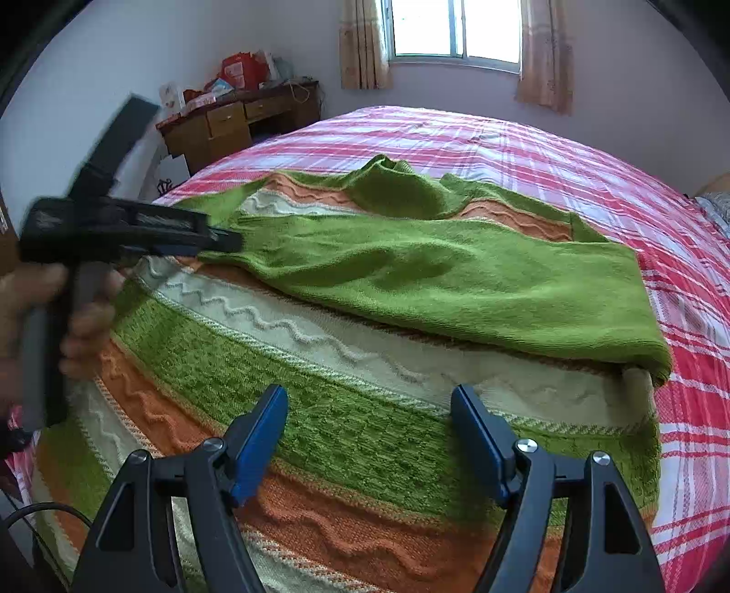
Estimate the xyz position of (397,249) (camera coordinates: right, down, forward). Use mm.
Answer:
(18, -39, 167)

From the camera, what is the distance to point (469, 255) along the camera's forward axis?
0.167m

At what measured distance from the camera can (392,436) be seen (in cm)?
10.4

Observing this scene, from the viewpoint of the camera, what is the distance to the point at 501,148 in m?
0.429

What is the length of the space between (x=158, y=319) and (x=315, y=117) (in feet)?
7.537

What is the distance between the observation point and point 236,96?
1144 millimetres

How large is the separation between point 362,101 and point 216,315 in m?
2.219

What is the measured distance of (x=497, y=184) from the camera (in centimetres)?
28.4

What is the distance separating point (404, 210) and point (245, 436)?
212 mm

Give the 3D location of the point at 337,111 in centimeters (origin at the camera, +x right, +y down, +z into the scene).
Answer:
(-23.4, -161.0, 180.5)

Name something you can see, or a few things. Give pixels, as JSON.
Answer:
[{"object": "window", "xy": [456, 26]}]

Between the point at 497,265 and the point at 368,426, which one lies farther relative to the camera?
the point at 497,265

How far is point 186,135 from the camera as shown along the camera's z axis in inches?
45.54

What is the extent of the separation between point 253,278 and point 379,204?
132mm

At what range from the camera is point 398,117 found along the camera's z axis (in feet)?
2.403

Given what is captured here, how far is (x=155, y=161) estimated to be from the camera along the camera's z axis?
4.125ft

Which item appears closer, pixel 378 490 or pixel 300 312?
pixel 378 490
